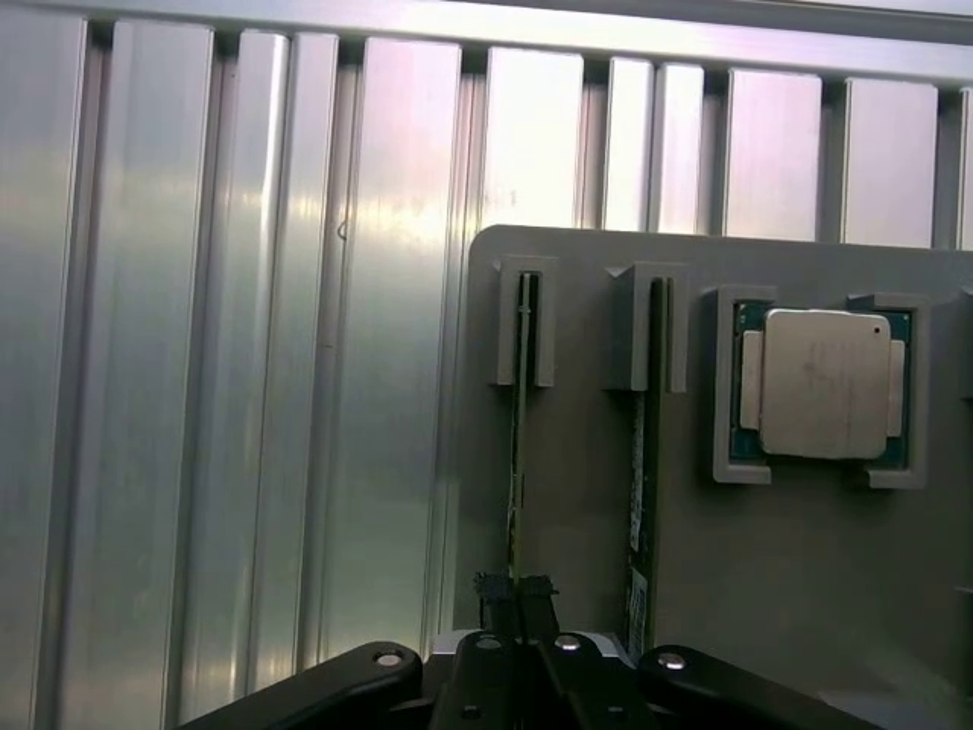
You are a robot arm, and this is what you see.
true width of the square silver processor:
4 cm
the square silver processor distance from lens:
17 cm
